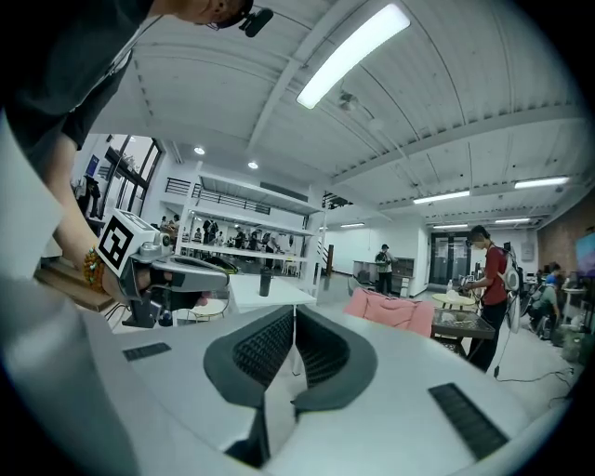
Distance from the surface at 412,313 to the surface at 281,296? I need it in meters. Approximately 1.03 m
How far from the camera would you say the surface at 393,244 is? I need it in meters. Approximately 4.86 m
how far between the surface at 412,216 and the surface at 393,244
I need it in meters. Approximately 1.30 m
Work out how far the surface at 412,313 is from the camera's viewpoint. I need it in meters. Approximately 0.80 m
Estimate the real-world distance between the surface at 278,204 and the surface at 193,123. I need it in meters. Approximately 2.18 m
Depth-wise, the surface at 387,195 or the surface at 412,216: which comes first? The surface at 387,195
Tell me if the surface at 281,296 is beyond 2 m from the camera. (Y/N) N
